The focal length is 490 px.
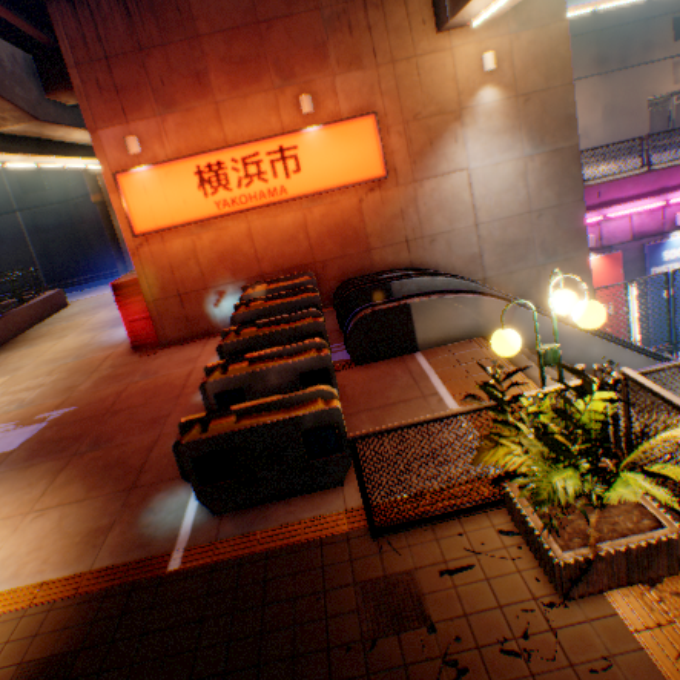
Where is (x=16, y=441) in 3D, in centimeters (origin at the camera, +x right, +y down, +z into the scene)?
(-637, 194, 970)

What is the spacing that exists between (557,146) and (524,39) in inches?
111

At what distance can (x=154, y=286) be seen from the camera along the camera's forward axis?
42.6 feet

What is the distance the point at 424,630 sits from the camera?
429 centimetres

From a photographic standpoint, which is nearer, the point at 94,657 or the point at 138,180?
the point at 94,657

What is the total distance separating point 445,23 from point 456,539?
1092cm

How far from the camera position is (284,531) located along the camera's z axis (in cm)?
569

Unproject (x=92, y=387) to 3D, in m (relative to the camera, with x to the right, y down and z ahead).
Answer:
(-5.90, 1.08, 11.68)

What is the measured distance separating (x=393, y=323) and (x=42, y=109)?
12.7 meters

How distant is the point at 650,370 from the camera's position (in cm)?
515

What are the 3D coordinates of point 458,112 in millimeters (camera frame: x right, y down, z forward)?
(3023, -5876, 12205)

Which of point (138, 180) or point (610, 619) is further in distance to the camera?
point (138, 180)

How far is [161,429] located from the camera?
28.9 feet

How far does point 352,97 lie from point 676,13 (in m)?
37.5

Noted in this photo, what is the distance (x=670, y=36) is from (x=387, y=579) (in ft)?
150

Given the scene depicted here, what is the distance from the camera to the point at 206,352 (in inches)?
484

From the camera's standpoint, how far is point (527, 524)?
4.55m

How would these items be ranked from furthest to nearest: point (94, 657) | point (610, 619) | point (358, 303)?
point (358, 303) → point (94, 657) → point (610, 619)

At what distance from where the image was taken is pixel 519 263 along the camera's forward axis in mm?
13700

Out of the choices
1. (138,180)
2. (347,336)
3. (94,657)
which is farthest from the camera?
(138,180)

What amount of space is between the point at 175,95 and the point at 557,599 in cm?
1232

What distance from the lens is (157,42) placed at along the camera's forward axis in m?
11.0

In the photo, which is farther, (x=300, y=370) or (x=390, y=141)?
(x=390, y=141)
